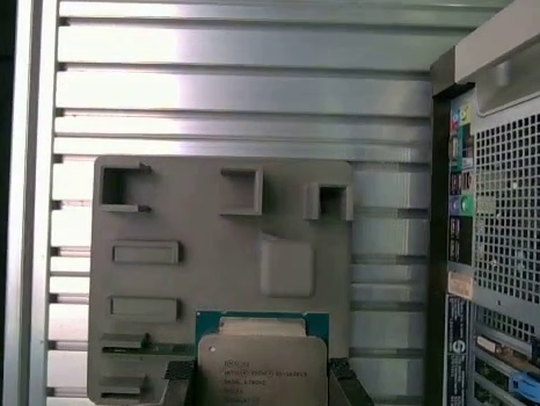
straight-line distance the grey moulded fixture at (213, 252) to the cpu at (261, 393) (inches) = 9.4
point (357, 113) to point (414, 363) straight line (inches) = 8.6
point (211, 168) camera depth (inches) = 15.2
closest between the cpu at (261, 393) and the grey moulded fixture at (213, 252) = cpu
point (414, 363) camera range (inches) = 15.9
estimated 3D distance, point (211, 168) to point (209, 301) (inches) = 4.3
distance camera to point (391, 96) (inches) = 15.9
